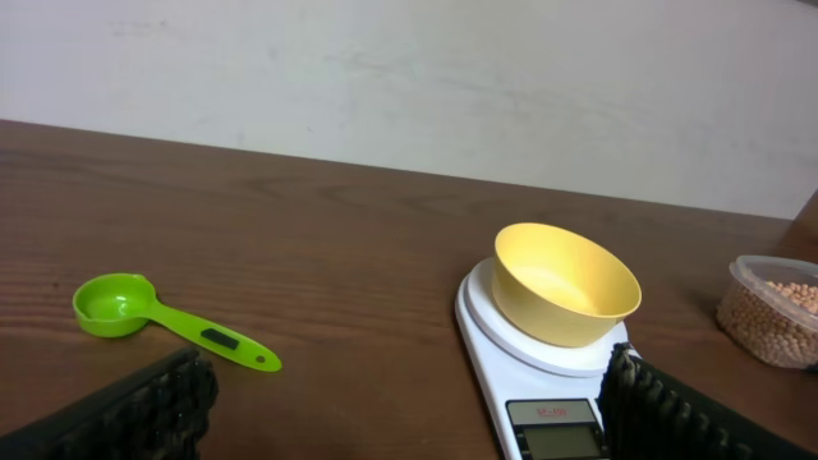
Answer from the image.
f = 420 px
How far must I translate sideways so my jaws align with the white scale at (541, 377)?
(A) 9.5 cm to the left (B) 9.5 cm to the right
B

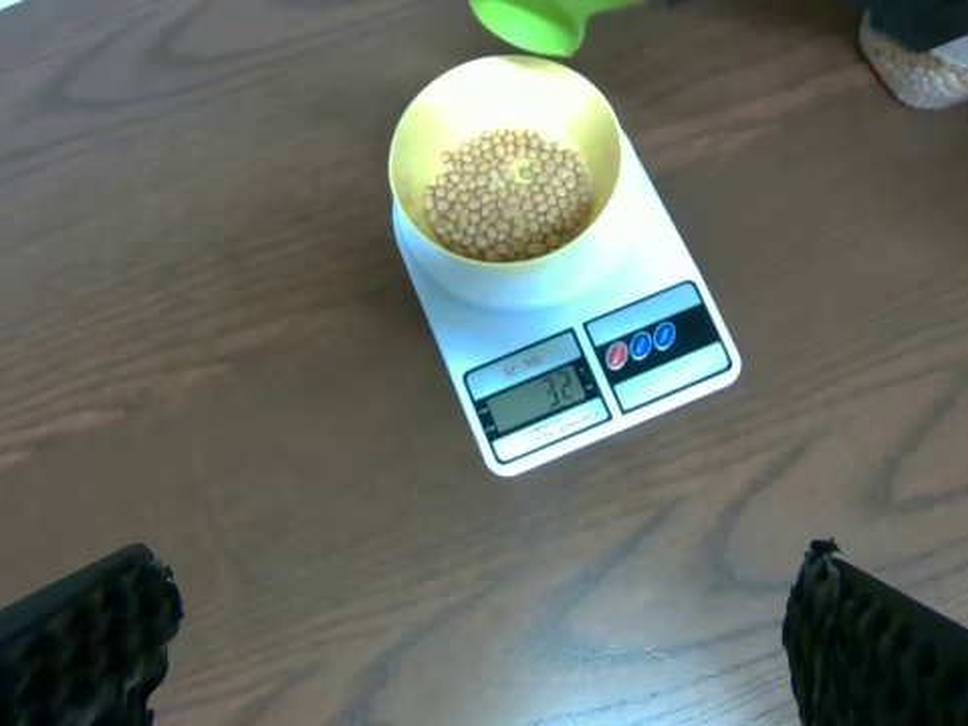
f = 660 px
How far must I translate sideways so my jaws align with the pale yellow bowl at (507, 91)?
1.1 cm to the right

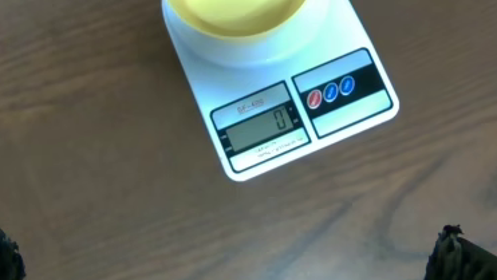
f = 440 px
How far must I translate sideways so my jaws align with the white scale at (284, 102)?
(A) 4.7 cm to the left (B) 4.7 cm to the right
B

